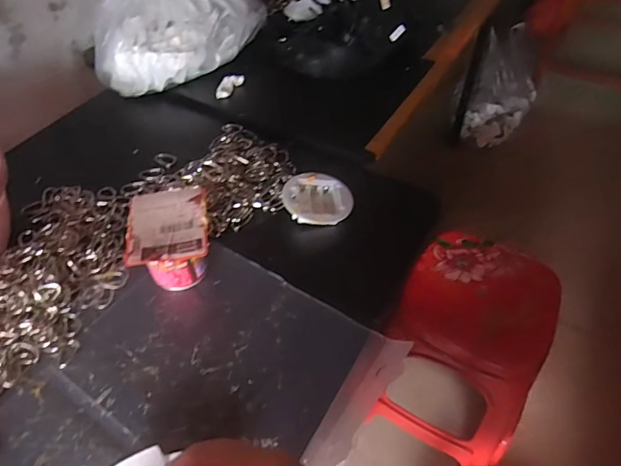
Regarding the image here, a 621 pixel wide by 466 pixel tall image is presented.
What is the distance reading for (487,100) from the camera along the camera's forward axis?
5.940 feet

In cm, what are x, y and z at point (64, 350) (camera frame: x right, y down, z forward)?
(-25.2, 12.1, 47.5)

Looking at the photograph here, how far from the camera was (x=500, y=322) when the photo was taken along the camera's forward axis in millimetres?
876

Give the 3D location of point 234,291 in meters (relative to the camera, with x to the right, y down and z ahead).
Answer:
(-0.085, 0.065, 0.519)

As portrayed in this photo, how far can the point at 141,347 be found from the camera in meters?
0.476

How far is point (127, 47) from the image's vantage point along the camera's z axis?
736 millimetres

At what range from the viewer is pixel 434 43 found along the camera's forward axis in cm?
86.5

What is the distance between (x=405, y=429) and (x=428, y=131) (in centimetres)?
124.0

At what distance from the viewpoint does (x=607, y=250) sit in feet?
6.668

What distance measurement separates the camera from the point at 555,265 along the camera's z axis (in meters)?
2.214

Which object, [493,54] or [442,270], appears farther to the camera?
[493,54]

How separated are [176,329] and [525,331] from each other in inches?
26.44

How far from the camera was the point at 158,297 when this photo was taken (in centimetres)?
51.9

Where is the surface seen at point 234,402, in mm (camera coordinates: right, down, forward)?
(-71, 158, 435)

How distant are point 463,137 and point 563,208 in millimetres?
694

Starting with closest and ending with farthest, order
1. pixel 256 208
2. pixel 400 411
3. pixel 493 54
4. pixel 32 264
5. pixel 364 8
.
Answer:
pixel 32 264 < pixel 256 208 < pixel 364 8 < pixel 400 411 < pixel 493 54

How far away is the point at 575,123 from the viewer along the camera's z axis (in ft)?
6.658

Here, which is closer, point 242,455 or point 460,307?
point 242,455

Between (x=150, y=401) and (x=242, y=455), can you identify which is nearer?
(x=242, y=455)

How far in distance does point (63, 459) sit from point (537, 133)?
232.4 cm

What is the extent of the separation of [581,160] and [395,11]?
1.671m

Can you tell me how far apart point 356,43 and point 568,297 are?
74.69 inches

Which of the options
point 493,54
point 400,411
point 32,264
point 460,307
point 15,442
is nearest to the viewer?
point 15,442
